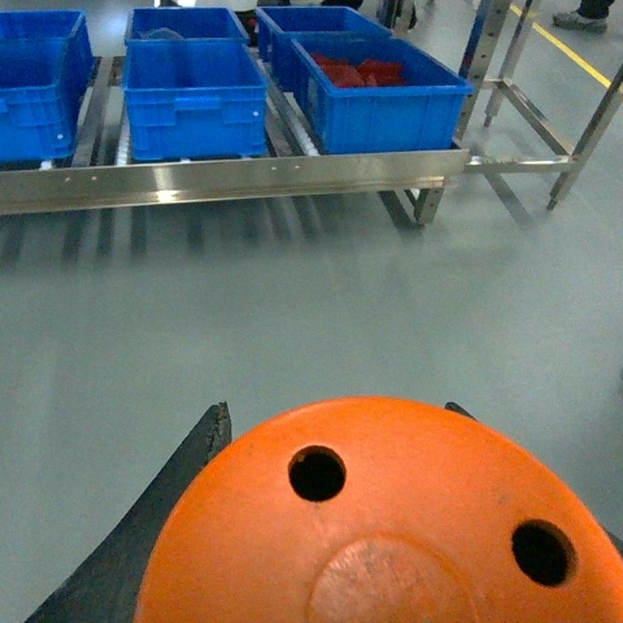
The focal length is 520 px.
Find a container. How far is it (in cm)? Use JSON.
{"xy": [174, 100], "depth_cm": 114.5}
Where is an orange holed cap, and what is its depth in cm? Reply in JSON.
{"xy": [356, 509], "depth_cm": 7.6}
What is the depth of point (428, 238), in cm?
162.4
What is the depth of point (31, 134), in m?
1.17
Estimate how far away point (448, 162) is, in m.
1.34
